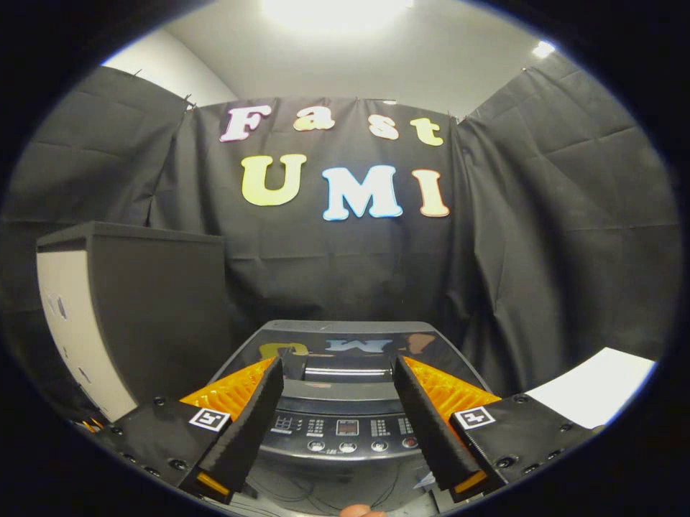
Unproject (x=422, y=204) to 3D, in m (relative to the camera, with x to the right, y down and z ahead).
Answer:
(0.372, -0.300, 1.058)

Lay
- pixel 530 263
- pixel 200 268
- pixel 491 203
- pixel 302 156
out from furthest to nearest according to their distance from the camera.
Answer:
1. pixel 302 156
2. pixel 491 203
3. pixel 530 263
4. pixel 200 268

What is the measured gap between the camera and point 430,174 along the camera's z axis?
1093mm

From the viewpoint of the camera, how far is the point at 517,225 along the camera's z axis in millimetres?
804

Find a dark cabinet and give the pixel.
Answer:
(164, 309)

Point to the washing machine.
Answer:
[343,431]

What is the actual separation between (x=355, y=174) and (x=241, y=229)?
59.6 centimetres

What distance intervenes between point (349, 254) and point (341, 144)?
2.158 feet

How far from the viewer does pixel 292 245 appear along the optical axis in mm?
984

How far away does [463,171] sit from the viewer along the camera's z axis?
1083 mm

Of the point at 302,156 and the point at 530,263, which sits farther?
the point at 302,156

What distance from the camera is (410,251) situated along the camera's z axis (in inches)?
40.18

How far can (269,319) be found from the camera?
3.052ft

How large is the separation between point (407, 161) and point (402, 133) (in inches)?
9.28

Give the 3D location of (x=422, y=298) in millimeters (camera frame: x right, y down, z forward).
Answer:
(348, 203, 1004)

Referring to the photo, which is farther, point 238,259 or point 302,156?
point 302,156

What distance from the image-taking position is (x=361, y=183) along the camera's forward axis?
3.435 feet

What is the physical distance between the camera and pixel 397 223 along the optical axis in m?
1.033

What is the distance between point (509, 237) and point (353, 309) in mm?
764
